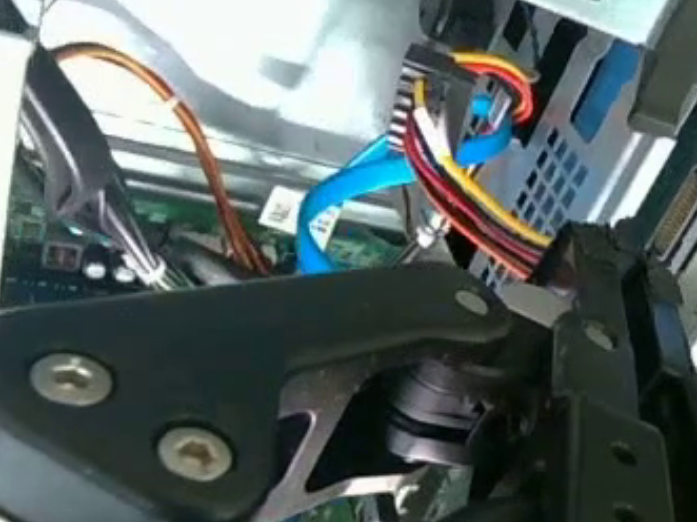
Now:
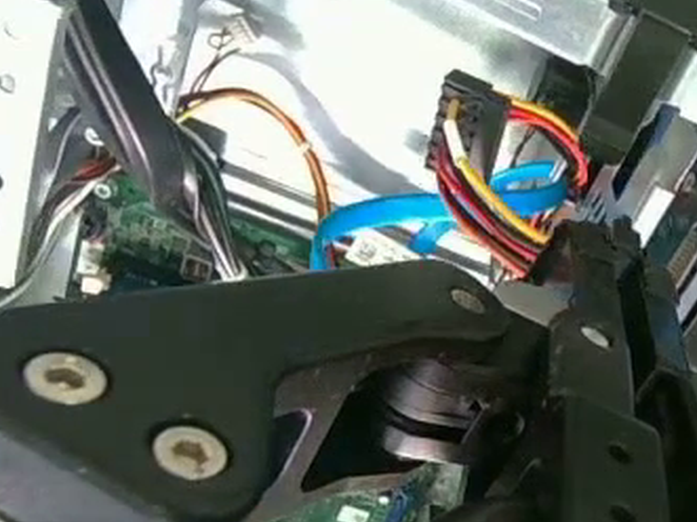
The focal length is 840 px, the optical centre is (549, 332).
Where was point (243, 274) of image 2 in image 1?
[161, 266]
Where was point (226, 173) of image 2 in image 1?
hidden
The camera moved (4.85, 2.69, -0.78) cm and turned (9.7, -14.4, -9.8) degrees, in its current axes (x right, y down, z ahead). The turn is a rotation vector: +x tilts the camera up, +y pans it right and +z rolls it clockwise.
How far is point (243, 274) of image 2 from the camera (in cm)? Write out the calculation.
Match in image 1: (161, 266)
Lens distortion: small
Without the rotation = (161, 266) rotated by (-9.7, 14.4, 9.8) degrees = (399, 365)
Shift in x = 399 - 243 = 156 px
Pixels from centre = 399 - 549 = -150 px
Depth = (focal length × move right - pixels from centre × move ahead) / shift = (840 × 4.85 - (-150) × (-0.78)) / 156 = (4074 - 117) / 156 = 3957 / 156 = 25.4 cm
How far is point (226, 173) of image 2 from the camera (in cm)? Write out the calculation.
Match in image 1: hidden, so can't triangulate
Depth by eye ≈ 31.5 cm
